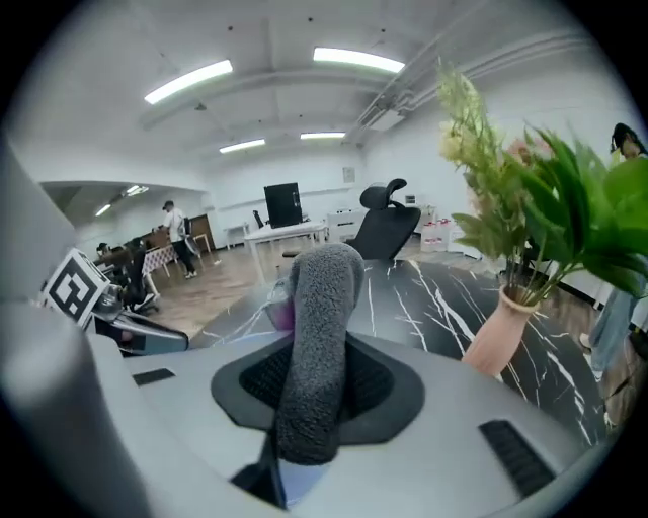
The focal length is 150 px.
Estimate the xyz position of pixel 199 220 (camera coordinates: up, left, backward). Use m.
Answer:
(1.268, 4.333, -4.325)

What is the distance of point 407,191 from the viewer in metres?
3.267

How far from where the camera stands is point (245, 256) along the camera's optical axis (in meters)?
3.754

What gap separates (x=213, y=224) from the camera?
4.528 m

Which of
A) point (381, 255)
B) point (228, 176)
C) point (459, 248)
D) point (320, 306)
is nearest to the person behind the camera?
point (320, 306)

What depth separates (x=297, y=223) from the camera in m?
1.780

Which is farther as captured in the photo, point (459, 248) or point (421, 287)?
point (459, 248)

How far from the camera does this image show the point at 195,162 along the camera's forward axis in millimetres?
3307

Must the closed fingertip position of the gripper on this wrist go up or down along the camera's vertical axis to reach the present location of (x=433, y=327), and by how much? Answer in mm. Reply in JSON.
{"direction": "down", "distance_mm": 75}

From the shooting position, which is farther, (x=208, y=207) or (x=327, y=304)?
(x=208, y=207)

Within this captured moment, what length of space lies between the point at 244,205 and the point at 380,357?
5554 millimetres

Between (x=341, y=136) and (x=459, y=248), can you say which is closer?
(x=459, y=248)

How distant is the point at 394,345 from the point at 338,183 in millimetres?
5597

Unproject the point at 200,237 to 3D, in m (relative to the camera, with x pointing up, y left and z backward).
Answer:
(0.683, 4.368, -4.468)

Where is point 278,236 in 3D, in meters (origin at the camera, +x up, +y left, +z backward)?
(0.201, 0.454, -1.451)

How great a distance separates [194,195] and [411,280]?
244.85 inches

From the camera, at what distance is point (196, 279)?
2.569 metres

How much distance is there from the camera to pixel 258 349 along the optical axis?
0.222 ft

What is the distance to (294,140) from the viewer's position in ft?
13.582

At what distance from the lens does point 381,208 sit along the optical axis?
709 mm

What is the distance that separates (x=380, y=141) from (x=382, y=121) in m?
1.007

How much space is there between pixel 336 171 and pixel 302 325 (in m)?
5.658

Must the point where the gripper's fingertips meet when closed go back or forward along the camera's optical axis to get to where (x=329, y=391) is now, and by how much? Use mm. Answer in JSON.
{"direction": "back", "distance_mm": 35}

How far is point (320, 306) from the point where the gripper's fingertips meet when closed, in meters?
0.030

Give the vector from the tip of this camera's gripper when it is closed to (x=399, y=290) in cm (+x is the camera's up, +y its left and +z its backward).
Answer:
(-3.2, -19.2, -24.6)

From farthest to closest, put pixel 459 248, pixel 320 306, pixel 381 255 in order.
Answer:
pixel 459 248, pixel 381 255, pixel 320 306

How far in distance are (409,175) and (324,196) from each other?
2.823 m
